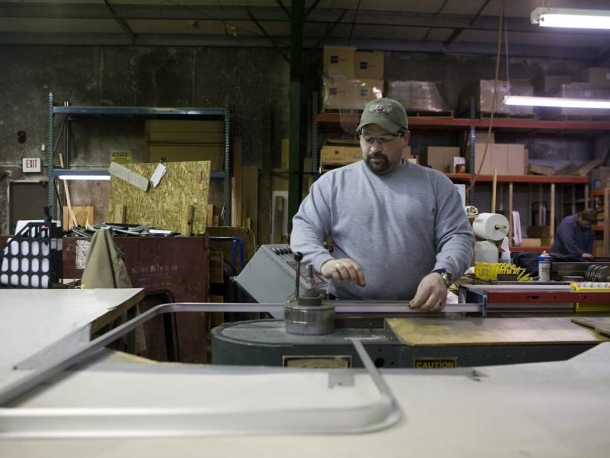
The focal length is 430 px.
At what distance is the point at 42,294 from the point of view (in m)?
1.50

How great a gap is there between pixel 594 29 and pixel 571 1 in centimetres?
100

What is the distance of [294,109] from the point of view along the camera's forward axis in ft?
15.9

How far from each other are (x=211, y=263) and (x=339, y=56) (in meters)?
2.85

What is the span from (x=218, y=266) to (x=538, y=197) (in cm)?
438

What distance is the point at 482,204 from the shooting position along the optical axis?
229 inches

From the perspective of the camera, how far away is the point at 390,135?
1.69 metres

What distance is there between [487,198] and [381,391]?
5.72 metres

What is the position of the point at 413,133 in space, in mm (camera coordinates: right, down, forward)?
(1425, -1264, 5698)

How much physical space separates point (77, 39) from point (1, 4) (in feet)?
2.81

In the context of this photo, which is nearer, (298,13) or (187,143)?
(298,13)

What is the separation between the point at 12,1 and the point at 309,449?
619 centimetres

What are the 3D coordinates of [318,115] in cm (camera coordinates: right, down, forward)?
(16, -131, 501)

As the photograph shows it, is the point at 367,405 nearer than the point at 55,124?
Yes

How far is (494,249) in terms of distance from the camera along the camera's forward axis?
106 inches

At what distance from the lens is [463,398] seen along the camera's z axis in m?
0.69

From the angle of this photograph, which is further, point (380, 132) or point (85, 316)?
point (380, 132)

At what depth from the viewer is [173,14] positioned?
16.3ft

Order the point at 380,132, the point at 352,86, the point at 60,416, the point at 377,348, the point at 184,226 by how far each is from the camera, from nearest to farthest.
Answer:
the point at 60,416, the point at 377,348, the point at 380,132, the point at 184,226, the point at 352,86

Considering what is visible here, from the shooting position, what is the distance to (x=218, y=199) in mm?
5671

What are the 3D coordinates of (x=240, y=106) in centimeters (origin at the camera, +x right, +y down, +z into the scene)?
(-86, -162, 568)

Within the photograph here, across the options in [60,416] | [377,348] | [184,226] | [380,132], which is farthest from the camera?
[184,226]

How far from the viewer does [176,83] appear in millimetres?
5656
